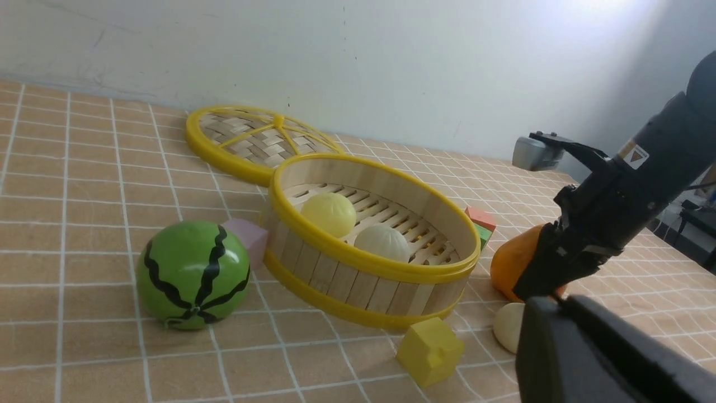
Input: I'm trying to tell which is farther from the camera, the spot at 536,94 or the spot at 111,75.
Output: The spot at 536,94
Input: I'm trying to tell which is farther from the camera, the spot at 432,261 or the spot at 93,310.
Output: The spot at 432,261
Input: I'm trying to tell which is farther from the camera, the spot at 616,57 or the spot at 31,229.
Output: The spot at 616,57
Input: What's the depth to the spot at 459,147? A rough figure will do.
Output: 1.03m
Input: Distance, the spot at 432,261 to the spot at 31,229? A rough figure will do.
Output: 0.36m
